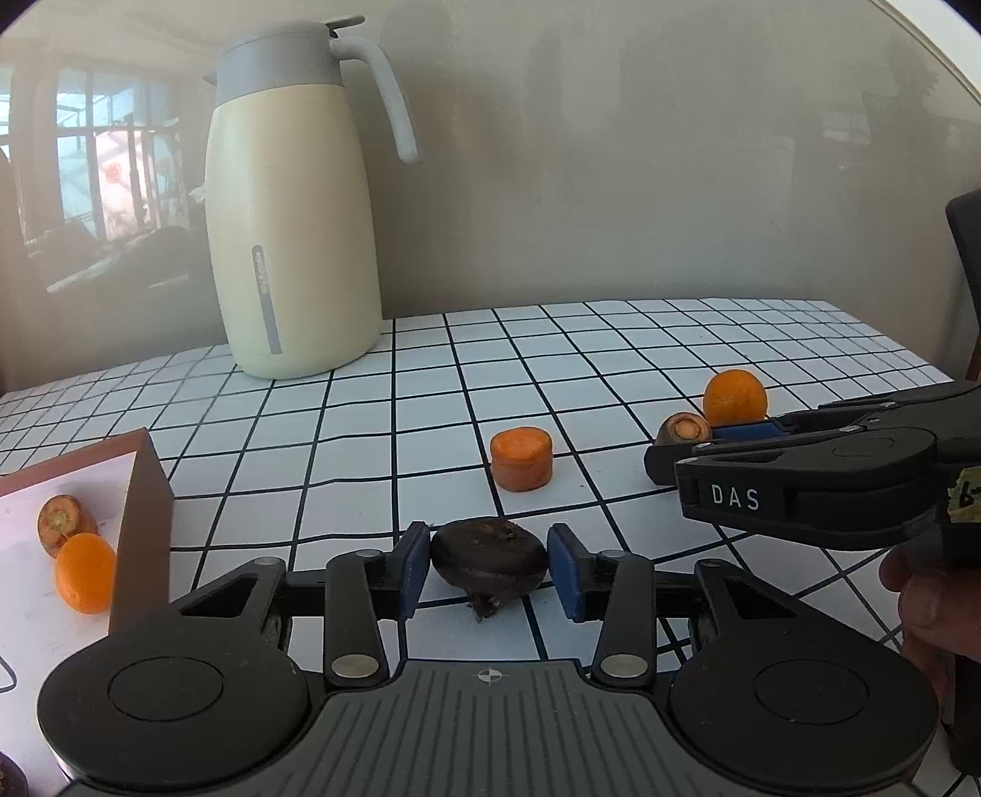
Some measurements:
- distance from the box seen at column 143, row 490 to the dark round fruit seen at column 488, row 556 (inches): 6.2
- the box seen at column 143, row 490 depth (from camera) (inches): 6.4
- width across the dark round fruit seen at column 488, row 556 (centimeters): 3.4
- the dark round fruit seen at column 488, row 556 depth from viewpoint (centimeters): 14.0
